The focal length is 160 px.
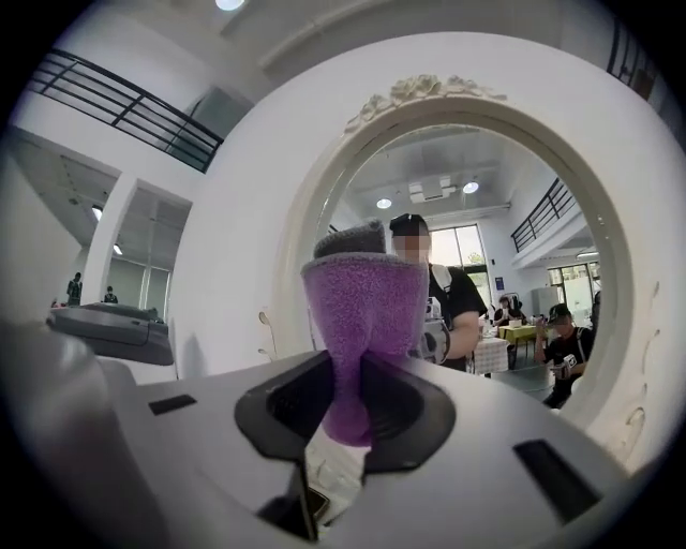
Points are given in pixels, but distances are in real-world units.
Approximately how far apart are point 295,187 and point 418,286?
0.285m

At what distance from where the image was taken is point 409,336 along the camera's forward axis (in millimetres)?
97

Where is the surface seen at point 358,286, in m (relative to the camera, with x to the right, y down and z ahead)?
(0.007, 0.008, 0.095)

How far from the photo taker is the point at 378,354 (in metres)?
0.092

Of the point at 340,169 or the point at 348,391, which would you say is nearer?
the point at 348,391

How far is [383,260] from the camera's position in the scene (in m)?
0.098

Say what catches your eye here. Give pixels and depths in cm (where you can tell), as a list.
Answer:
- cloth (362,310): 9.4 cm
- mirror (493,247)

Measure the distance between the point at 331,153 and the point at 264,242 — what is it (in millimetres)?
206

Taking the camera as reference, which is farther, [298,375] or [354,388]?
[354,388]

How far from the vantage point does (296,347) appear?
200mm

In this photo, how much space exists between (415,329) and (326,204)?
0.249m

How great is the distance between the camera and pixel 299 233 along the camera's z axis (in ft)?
0.789

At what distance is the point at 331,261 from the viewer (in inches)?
3.78

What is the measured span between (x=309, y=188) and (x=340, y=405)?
0.952 feet

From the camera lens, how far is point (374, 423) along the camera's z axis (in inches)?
3.13

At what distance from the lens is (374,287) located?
97 mm

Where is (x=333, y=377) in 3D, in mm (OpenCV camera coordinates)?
(-8, 66, 91)

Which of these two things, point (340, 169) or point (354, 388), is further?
point (340, 169)
